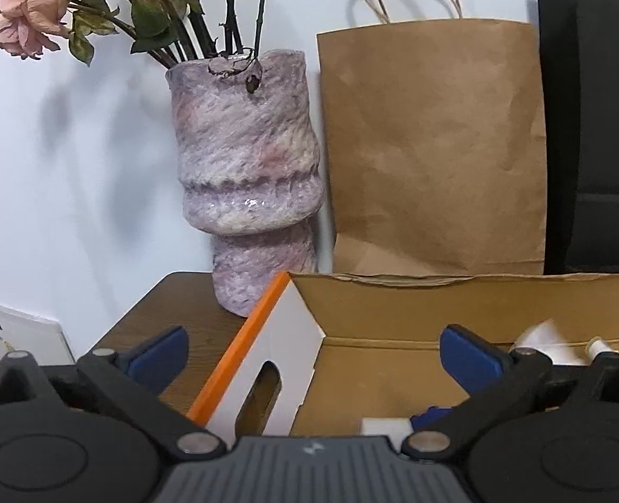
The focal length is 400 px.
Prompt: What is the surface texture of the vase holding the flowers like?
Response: The vase has a rough, mottled, stone-like surface.

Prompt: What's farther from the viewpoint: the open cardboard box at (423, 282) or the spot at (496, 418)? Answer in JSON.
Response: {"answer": "open cardboard box at (423, 282)"}

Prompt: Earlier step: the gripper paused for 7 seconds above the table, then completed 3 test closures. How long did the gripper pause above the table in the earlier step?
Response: The gripper paused for 7 seconds.

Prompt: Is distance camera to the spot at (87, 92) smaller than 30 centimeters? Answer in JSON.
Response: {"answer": false}

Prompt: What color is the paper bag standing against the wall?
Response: The paper bag is brown.

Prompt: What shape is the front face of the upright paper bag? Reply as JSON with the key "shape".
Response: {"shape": "rectangle"}

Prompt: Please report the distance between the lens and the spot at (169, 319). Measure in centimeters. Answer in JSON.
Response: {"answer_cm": 39.1}

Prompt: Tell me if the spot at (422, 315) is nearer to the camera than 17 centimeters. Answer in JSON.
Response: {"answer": false}

